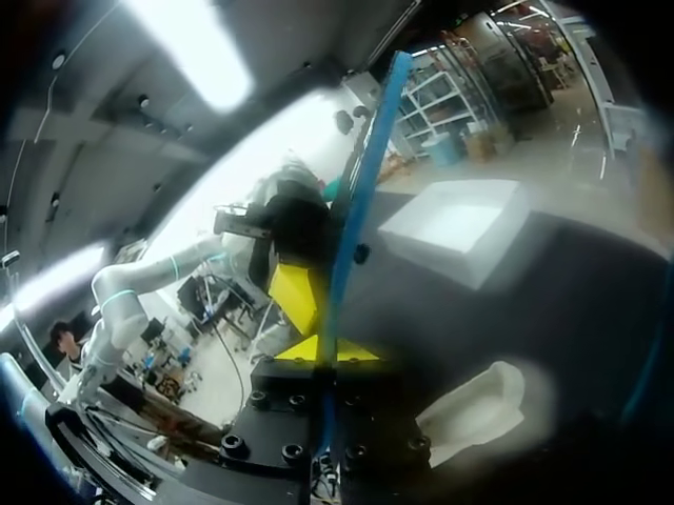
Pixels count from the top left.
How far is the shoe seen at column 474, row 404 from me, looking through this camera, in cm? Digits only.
18

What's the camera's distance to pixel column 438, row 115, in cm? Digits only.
296

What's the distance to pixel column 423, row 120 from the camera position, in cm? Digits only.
365

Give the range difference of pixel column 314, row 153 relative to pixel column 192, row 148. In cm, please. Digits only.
101

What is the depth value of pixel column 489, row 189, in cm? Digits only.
44

